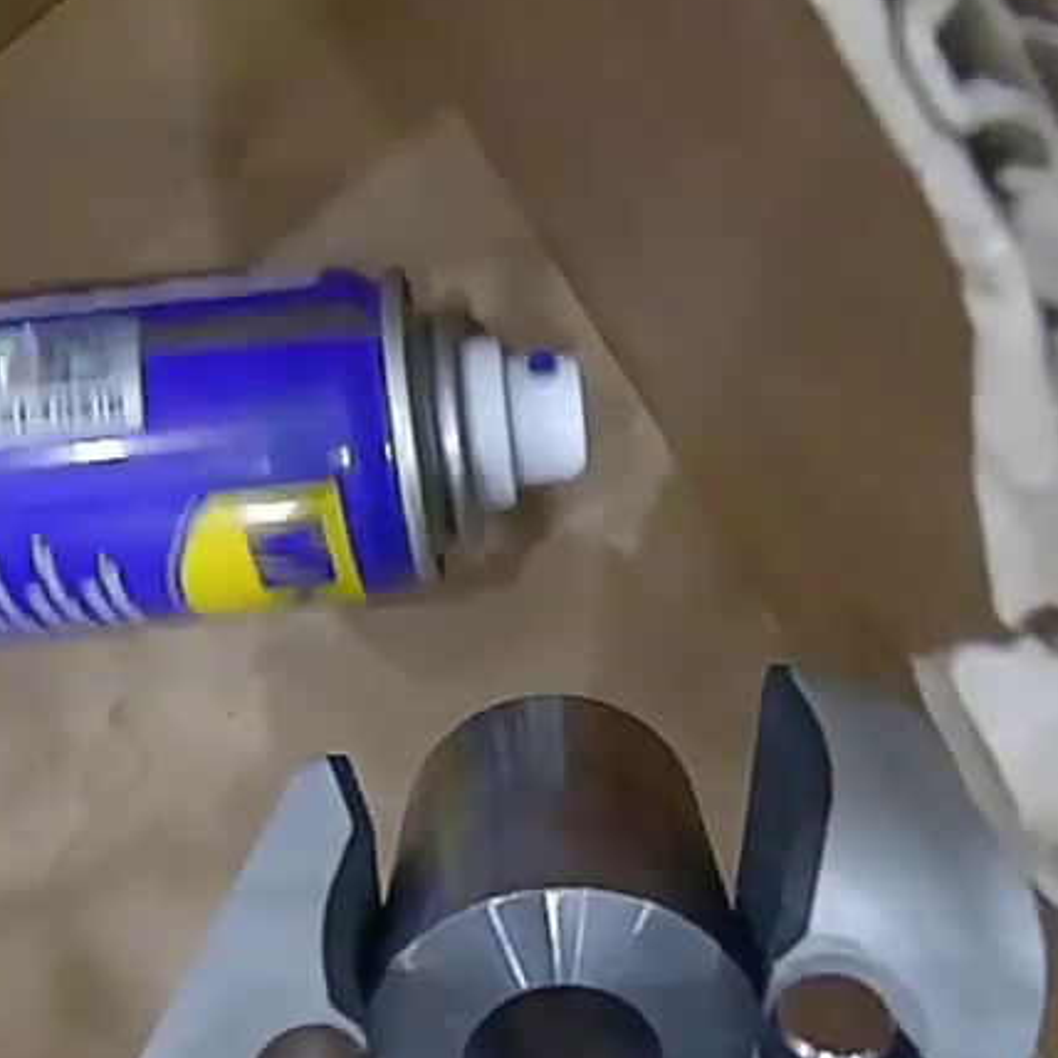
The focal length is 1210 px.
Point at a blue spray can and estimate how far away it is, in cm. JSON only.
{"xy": [176, 443], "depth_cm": 15.2}
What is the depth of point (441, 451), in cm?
15.9
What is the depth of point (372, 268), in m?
0.184
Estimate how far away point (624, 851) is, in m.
0.105
